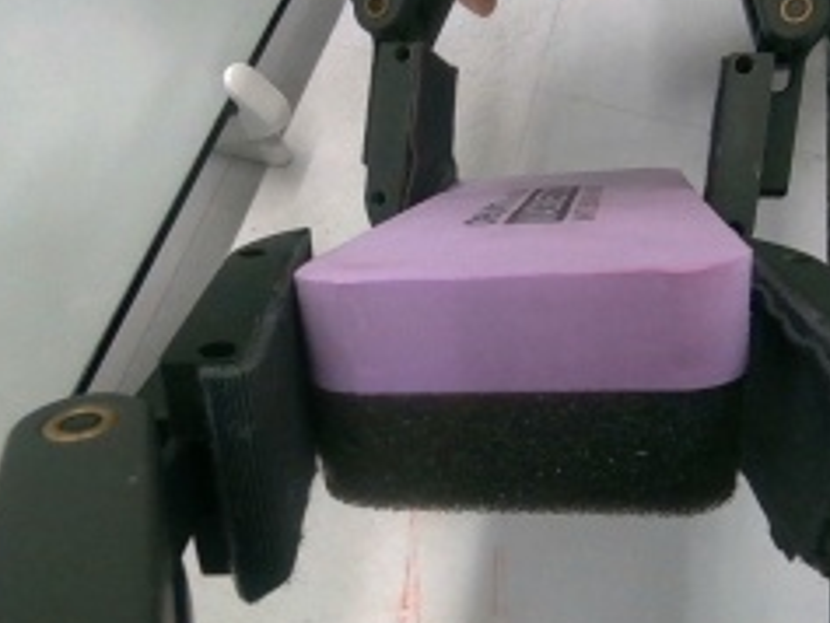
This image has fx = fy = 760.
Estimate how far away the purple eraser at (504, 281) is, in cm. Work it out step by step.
Actual size: about 5.0 cm
Opposite edges: (299, 285), (747, 278)
Apparent size = sqrt((747 - 299)^2 + (285 - 278)^2) = 448 px
Depth = focal length * actual size / apparent size = 760 * 5.0 / 448 = 8.5 cm
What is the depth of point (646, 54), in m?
0.290
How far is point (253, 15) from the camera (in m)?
0.240
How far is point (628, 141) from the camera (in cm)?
26.8
